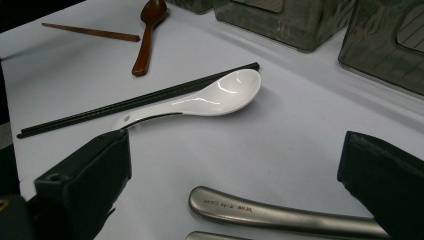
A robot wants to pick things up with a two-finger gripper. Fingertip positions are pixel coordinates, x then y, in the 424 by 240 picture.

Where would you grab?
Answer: [[184, 132], [188, 92]]

